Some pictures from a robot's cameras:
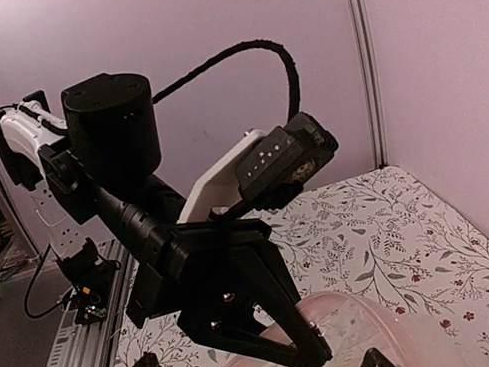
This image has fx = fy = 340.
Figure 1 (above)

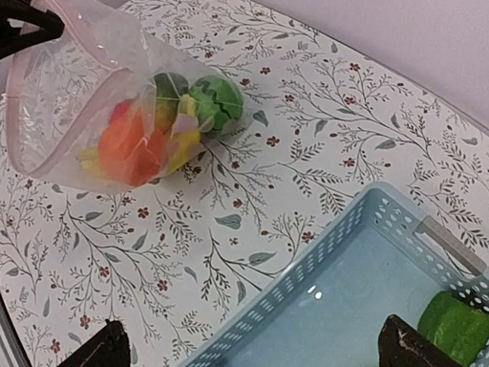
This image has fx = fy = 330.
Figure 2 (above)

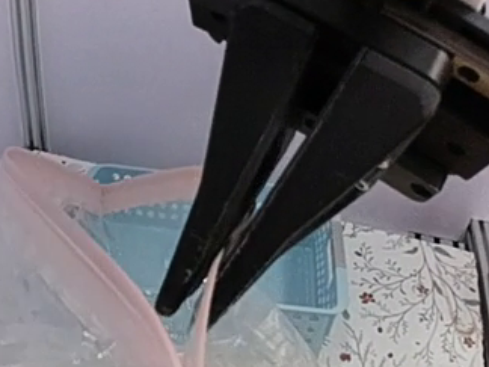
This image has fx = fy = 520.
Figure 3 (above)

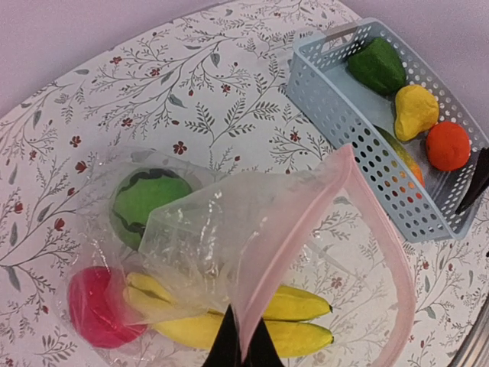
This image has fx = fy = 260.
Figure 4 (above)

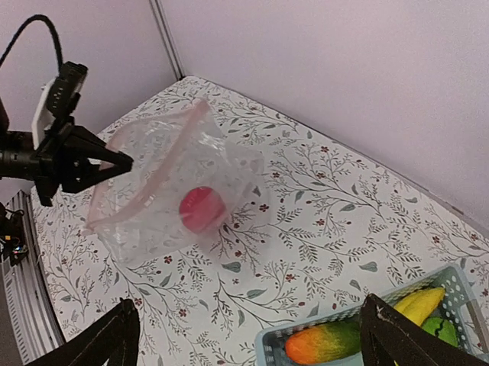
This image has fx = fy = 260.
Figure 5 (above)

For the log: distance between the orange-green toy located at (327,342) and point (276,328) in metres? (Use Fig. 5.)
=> Around 0.069 m, point to point.
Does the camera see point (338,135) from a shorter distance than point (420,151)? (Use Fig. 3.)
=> yep
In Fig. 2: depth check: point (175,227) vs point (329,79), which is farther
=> Point (329,79) lies farther out.
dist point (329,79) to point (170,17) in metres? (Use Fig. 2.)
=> Around 0.392 m, point to point.
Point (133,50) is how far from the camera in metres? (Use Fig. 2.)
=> About 0.210 m.
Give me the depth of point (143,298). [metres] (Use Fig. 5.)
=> Estimated at 0.399 m.
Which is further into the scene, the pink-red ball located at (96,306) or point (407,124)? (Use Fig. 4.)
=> Point (407,124), by depth.
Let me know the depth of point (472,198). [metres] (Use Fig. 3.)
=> Estimated at 0.726 m.
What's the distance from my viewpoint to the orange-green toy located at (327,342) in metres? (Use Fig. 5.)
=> Estimated at 0.263 m.
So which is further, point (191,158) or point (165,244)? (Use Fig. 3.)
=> Point (191,158) is farther.
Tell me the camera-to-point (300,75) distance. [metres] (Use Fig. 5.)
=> 0.529 m.
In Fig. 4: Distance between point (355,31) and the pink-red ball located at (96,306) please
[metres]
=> Looks like 0.454 m.
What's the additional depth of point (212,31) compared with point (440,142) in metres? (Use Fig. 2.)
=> Roughly 0.190 m farther from the camera.
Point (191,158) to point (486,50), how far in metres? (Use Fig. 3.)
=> It comes to 0.700 m.
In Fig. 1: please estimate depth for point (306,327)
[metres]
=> Somewhere near 0.166 m.
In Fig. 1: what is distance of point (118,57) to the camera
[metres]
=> Looks like 0.705 m.
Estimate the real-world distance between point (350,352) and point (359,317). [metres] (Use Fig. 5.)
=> I get 0.053 m.
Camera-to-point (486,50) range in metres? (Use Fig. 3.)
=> The camera is 0.120 m from point (486,50).
